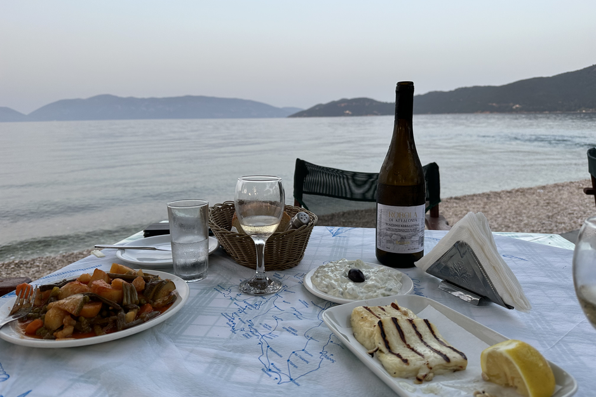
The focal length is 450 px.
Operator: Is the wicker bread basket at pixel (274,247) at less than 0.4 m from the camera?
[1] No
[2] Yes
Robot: [1]
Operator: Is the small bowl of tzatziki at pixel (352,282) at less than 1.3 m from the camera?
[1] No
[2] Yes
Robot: [2]
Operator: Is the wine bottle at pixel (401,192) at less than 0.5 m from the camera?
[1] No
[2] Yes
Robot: [1]
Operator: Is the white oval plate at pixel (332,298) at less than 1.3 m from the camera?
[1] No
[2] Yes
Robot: [2]
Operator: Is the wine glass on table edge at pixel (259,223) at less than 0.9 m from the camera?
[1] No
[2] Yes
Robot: [2]
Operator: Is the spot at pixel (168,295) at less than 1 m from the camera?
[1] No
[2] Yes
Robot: [2]
